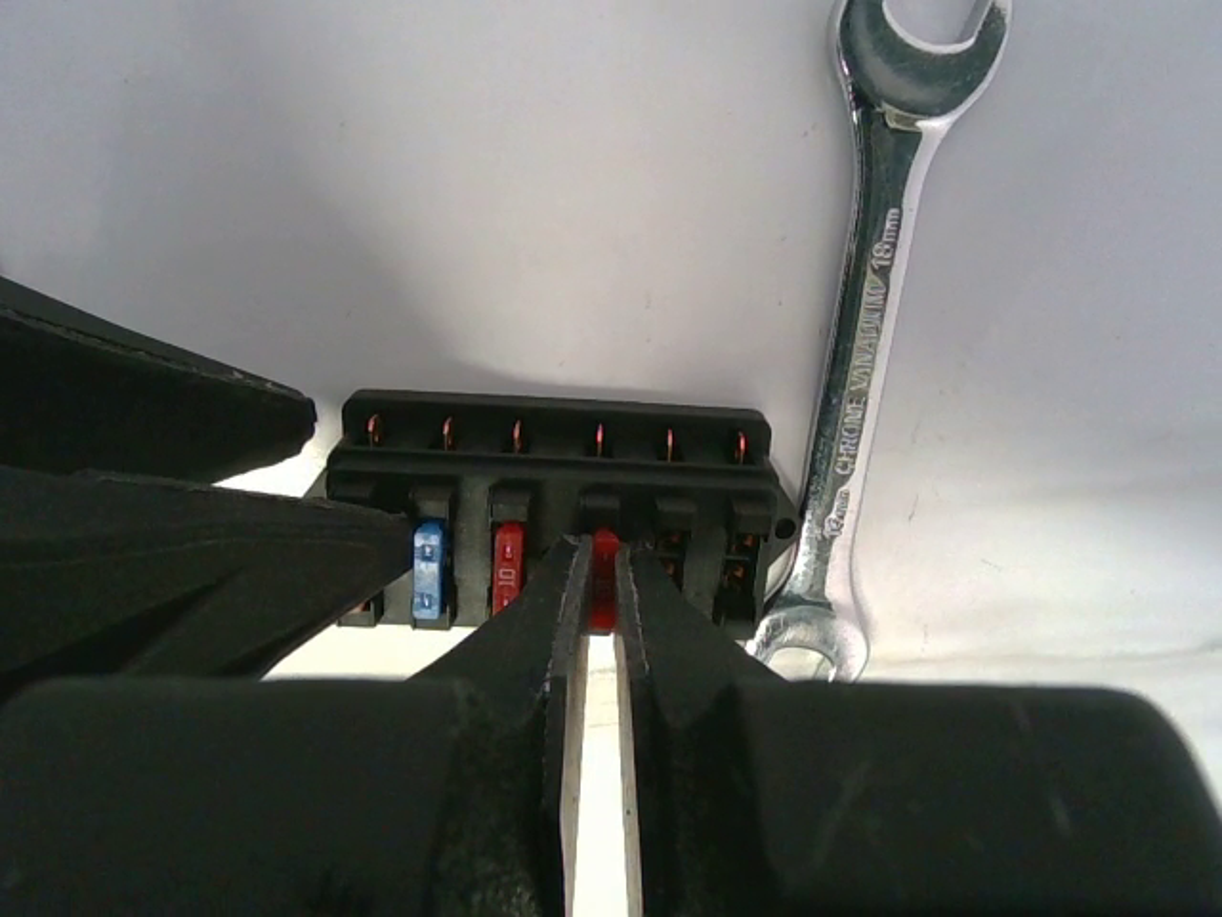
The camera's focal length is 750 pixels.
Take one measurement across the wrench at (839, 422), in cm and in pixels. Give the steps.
Real size ≈ 13.7 cm
Edges: (795, 647), (916, 41)
Apparent size = sqrt((916 - 795)^2 + (647 - 41)^2) = 618 px
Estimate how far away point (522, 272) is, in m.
0.160
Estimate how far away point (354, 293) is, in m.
0.160
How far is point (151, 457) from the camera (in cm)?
13.8
